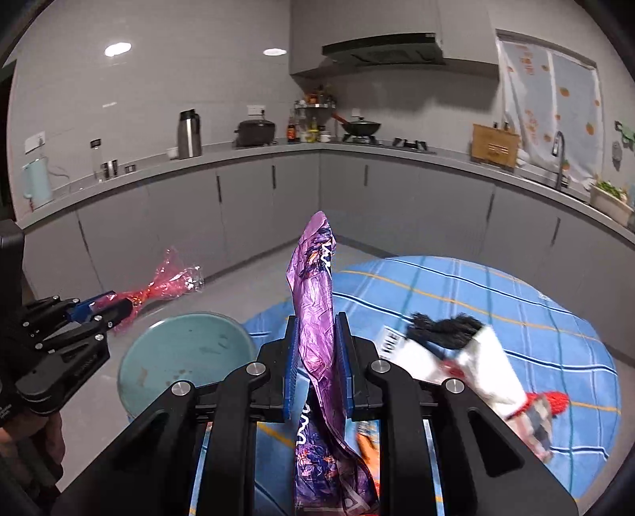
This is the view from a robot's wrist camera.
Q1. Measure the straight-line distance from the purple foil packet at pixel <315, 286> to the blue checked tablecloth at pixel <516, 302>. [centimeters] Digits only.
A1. 46.3

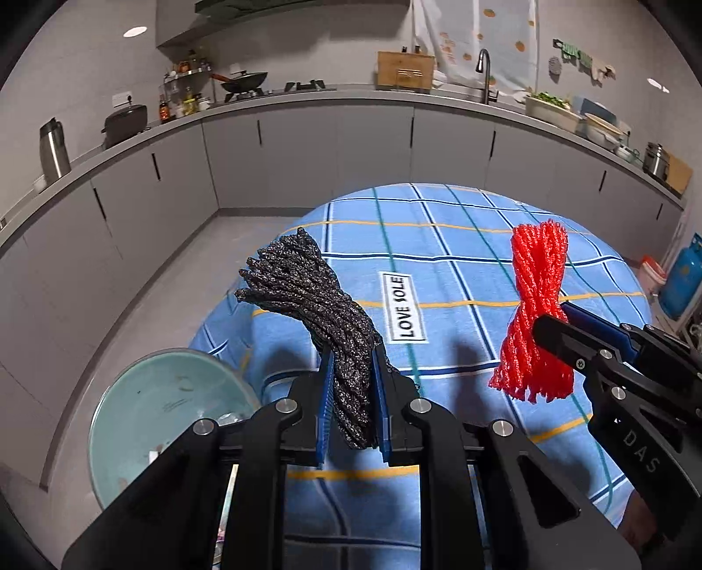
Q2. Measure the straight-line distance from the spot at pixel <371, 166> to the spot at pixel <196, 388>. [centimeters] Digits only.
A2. 136.1

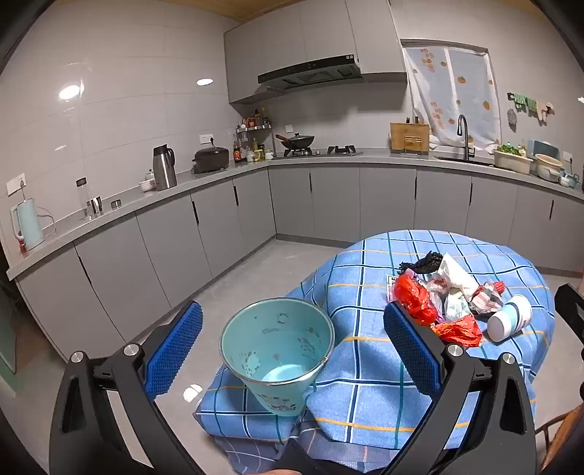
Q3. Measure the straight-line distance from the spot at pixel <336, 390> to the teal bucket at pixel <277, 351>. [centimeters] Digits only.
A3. 26.0

